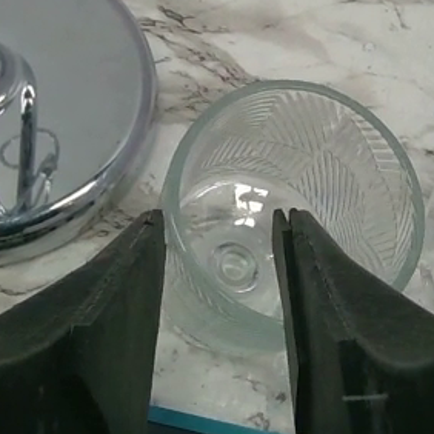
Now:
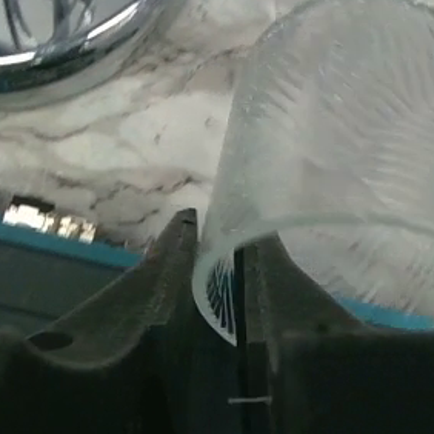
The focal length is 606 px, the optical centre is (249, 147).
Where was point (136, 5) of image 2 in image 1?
[95, 182]
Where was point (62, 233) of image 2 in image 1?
hidden
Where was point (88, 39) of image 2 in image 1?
[52, 209]
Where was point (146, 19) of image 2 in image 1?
[103, 193]
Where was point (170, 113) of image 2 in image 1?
hidden
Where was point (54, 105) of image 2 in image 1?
[19, 264]
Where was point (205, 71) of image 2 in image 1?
hidden
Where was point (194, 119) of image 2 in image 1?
hidden
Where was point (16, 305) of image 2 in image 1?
out of view
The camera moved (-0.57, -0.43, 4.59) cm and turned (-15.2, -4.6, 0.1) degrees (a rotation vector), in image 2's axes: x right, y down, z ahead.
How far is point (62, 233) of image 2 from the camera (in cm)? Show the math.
Match in image 1: hidden, so can't triangulate
Depth ≈ 16.6 cm
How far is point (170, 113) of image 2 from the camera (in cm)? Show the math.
Match in image 1: hidden, so can't triangulate
Depth ≈ 21.0 cm
